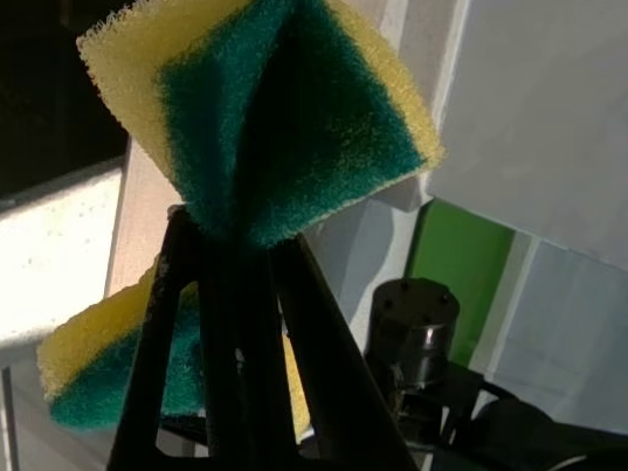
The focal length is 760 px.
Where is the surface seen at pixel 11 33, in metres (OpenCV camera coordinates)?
(-0.243, -0.163, 0.577)

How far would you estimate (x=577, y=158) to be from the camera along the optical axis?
0.621m

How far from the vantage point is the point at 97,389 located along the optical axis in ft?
0.447

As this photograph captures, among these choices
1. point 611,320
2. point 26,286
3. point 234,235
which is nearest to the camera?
point 234,235

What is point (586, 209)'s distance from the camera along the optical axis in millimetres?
622

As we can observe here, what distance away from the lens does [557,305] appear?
1177mm

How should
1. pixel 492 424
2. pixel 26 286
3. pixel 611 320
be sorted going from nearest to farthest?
pixel 26 286, pixel 492 424, pixel 611 320

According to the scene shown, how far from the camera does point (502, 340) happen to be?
124.2 centimetres

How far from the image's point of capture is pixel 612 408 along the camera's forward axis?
1.174 metres

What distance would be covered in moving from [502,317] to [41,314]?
91.8cm

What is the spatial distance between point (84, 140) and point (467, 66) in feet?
1.078

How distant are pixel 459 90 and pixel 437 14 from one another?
7.2 centimetres

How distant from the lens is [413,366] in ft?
1.707

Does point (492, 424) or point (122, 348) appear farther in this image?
point (492, 424)

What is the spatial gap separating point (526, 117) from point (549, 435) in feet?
0.808

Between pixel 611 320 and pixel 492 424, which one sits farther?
pixel 611 320

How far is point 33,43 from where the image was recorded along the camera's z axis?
576mm

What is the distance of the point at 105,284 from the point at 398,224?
38.6cm

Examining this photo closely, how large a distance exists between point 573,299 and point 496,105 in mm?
589

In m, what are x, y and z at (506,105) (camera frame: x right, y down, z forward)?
(0.145, -0.101, 0.641)

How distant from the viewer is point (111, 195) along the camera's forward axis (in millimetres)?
433

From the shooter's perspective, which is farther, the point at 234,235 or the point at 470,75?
the point at 470,75

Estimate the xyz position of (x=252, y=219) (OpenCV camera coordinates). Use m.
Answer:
(-0.010, -0.002, 0.114)
